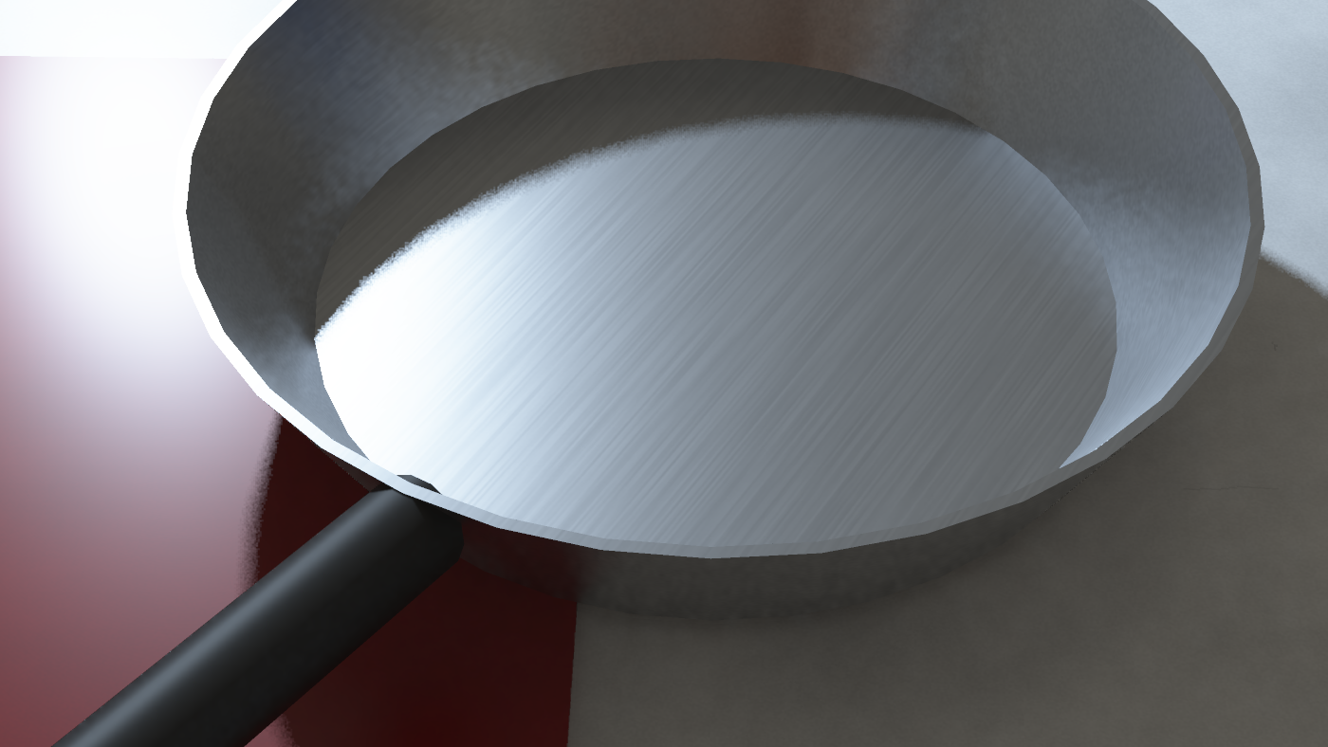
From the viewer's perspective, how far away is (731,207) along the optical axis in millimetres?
636

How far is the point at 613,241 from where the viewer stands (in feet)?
2.057

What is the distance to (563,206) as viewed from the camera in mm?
637

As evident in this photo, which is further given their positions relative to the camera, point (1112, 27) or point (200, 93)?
point (200, 93)

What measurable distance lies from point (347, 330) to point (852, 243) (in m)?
0.121

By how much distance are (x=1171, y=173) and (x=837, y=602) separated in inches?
5.51

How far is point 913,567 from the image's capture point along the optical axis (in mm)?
530

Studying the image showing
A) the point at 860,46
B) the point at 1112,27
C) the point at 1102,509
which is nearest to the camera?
the point at 1102,509

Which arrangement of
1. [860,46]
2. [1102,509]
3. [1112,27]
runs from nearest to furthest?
[1102,509]
[1112,27]
[860,46]

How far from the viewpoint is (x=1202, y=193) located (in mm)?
594

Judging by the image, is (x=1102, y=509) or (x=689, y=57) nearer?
(x=1102, y=509)

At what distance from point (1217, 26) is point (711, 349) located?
0.626ft

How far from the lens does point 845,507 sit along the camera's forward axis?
0.563 metres

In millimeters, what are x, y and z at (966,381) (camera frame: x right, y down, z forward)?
(68, 2, 591)

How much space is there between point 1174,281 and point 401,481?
0.612ft

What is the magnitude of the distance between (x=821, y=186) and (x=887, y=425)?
84 millimetres

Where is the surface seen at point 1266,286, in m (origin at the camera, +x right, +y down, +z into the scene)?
(0.143, -0.021, 0.624)

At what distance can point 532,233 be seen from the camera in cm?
62.9

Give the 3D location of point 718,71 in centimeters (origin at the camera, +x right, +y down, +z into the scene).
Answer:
(1.4, -7.8, 67.6)

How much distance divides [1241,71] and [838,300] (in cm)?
14.6

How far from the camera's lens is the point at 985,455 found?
574 millimetres

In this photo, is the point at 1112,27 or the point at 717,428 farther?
the point at 1112,27

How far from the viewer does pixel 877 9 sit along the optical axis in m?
0.669
